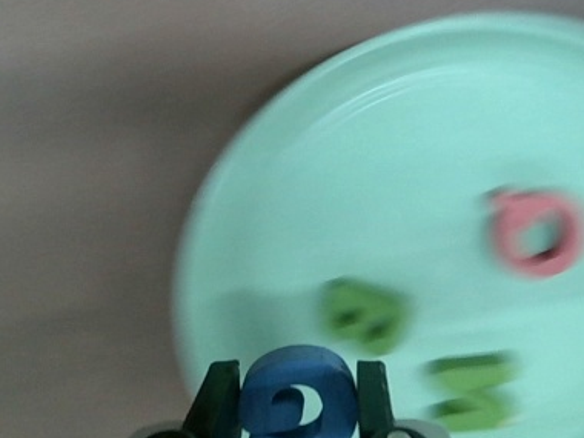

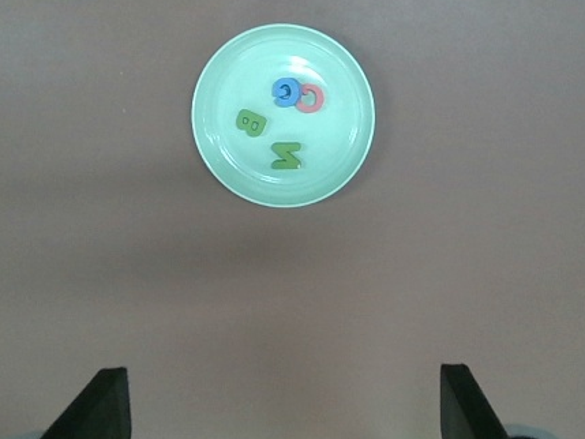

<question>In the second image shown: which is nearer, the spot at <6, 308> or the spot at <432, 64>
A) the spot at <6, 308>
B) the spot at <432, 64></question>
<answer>B)</answer>
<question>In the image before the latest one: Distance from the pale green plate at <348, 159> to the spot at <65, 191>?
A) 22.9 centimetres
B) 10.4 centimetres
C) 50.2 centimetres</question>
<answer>B)</answer>
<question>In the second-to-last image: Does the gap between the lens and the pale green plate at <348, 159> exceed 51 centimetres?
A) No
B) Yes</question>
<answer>A)</answer>
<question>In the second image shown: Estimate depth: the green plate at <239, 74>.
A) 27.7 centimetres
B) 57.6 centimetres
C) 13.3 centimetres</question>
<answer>B)</answer>
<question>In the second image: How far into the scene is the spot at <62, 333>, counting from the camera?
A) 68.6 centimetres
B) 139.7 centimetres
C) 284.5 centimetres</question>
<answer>A)</answer>
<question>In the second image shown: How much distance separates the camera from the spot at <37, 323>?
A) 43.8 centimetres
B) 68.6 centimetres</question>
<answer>B)</answer>
